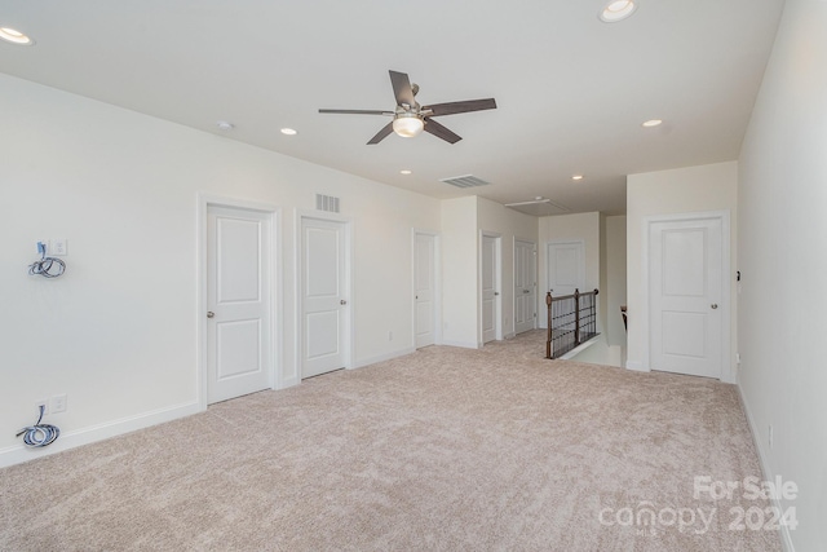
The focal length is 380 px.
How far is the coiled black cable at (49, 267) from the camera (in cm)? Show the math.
Edge pixels: (28, 267), (66, 267)
Physical span: about 27.6 cm
Apparent span = 66 - 28 = 38 px
Distance from the camera = focal length * physical span / apparent span = 380 * 27.6 / 38 = 276.0 cm
